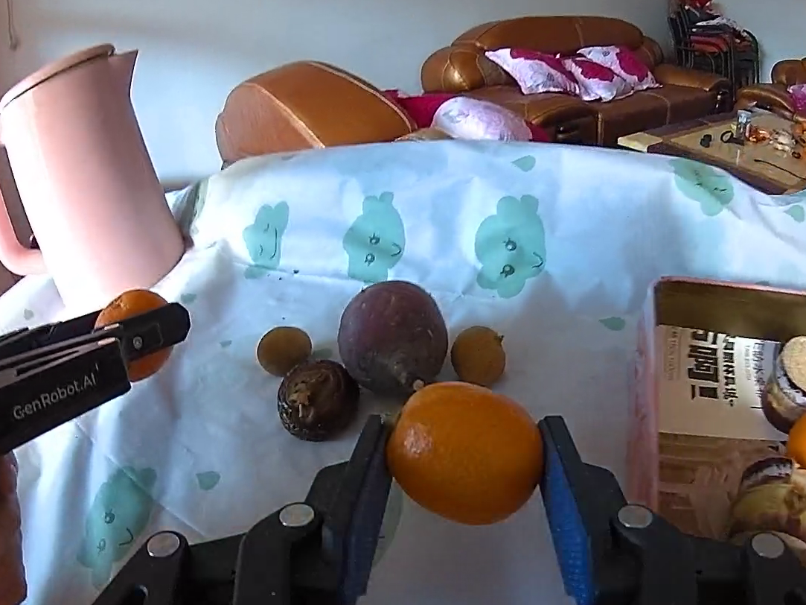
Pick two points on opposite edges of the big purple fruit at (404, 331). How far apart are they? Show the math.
Physical size ≈ 4.7 cm
Opposite edges: (346, 368), (439, 309)
Size in pixels = sqrt((439 - 346)^2 + (368 - 309)^2) = 110 px
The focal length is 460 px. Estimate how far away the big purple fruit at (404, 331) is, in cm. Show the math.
Distance from the camera = focal length * physical size / size in pixels = 460 * 4.7 / 110 = 19.7 cm
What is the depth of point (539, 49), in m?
2.406
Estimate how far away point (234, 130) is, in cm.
145.4
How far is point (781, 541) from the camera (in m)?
0.062
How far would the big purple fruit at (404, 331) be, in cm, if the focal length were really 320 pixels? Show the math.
Distance from the camera = focal length * physical size / size in pixels = 320 * 4.7 / 110 = 13.7 cm
